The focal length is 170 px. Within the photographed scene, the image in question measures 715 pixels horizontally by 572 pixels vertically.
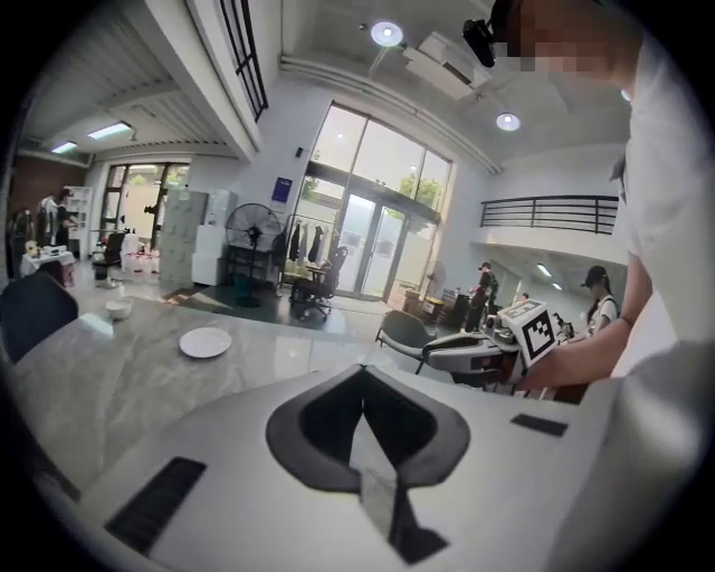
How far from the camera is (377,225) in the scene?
3878 mm

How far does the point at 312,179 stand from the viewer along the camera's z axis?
125.01 inches

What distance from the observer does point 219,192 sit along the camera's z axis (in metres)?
2.254

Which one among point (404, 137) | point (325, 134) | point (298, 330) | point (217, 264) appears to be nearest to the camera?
point (298, 330)

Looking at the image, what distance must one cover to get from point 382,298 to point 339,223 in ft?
7.024

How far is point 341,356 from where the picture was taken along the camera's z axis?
58.8 centimetres

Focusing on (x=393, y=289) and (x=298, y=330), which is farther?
(x=393, y=289)

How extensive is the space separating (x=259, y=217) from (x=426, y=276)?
13.129 ft

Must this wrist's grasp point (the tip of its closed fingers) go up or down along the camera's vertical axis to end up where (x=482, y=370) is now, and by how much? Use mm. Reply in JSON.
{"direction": "down", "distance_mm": 61}

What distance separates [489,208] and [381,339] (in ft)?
17.475

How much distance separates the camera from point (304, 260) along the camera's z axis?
10.360ft

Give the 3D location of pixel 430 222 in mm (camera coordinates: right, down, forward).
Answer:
(1907, -1735, 4298)

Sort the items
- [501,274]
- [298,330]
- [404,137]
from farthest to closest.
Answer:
[501,274] → [404,137] → [298,330]

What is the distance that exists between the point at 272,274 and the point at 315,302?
3.903ft

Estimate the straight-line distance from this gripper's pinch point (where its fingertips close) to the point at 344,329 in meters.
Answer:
2.439

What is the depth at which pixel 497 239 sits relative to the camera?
12.146 ft

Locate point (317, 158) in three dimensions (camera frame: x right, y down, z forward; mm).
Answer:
(-938, -2769, 3086)

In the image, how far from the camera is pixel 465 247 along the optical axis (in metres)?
4.387

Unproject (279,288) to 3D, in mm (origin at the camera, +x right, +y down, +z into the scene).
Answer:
(-1681, 61, 3293)

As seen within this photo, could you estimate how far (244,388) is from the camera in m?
0.329

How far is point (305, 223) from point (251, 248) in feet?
3.692

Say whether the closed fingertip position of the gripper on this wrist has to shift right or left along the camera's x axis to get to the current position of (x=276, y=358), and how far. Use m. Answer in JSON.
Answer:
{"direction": "left", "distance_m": 0.275}

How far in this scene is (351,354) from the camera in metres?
0.621

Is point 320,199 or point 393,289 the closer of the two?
point 320,199

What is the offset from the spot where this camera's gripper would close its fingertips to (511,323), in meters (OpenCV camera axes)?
(0.199, -0.001, 0.076)

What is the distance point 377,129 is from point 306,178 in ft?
7.335

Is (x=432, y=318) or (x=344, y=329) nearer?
(x=344, y=329)
